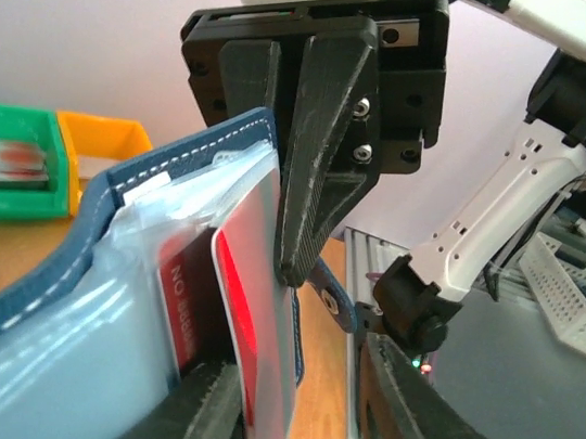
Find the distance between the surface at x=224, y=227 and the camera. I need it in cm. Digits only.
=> 7.6
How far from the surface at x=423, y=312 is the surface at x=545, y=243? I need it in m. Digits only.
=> 0.583
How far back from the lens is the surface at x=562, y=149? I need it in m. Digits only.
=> 0.373
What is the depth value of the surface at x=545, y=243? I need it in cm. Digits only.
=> 86.8
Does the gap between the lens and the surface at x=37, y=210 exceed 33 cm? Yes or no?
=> yes
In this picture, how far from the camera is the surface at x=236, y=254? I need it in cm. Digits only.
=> 8.1
